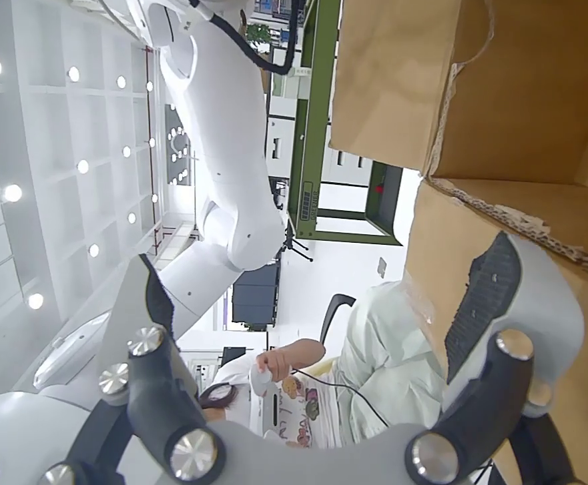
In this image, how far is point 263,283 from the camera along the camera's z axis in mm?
5496

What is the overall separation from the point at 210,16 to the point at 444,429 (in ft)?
0.83

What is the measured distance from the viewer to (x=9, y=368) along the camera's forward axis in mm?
4403

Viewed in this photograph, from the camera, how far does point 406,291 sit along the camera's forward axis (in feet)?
0.94

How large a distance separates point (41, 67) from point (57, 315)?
3600 mm

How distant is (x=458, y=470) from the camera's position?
0.05 meters

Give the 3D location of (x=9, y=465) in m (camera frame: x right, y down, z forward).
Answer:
(-0.209, 0.163, 0.233)

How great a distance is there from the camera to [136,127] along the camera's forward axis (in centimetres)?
639.4

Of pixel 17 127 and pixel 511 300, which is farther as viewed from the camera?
pixel 17 127

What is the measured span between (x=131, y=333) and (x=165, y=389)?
26 millimetres

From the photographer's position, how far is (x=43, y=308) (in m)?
4.88

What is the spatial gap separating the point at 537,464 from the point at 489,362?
2.7 centimetres

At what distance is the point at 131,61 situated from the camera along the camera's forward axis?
603.0cm

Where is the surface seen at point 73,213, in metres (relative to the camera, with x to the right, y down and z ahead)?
(-3.478, -0.450, 5.232)

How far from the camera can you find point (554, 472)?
0.06 metres

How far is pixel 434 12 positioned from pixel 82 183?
6333 millimetres

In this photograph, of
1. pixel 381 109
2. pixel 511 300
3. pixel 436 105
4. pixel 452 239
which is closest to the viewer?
pixel 511 300

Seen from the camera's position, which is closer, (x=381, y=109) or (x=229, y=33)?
(x=229, y=33)

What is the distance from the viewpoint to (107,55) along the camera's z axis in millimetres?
5484

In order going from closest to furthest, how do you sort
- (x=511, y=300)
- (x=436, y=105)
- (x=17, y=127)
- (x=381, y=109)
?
(x=511, y=300) < (x=436, y=105) < (x=381, y=109) < (x=17, y=127)

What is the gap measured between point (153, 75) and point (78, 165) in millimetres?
2568

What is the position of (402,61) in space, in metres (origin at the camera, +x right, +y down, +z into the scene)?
(0.093, -0.159, 0.264)
